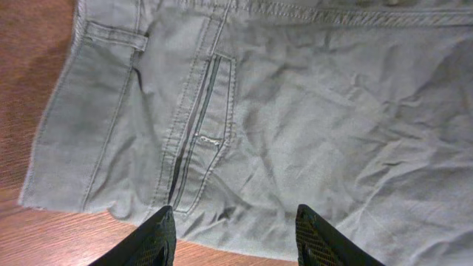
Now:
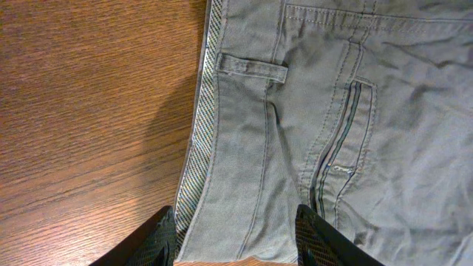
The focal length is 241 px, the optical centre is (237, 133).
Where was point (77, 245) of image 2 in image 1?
[102, 228]
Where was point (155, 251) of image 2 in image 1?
on the gripper
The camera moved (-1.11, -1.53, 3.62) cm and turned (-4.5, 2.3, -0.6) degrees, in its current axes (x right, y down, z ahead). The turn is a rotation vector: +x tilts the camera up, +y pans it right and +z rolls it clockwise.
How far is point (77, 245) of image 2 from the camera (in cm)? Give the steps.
Match in image 1: (102, 228)
Lens distortion: small
Corrected for the turn = (102, 228) rotated by (4.5, -2.3, 0.6) degrees = (92, 207)
Disparity in y = 207 - 245 = -38 px
Pixels from centre = 207 - 133 = 74 px
Depth = (focal length * move down - pixels from centre * move ahead) / disparity = (241 * (-1.53) - 74 * 3.62) / (-38) = (-368.73 - 267.88) / (-38) = -636.61 / (-38) = 16.8 cm
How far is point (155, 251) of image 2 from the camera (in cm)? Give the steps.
Match in image 1: it moves with the camera, so can't triangulate
Estimated depth ~ 7.3 cm
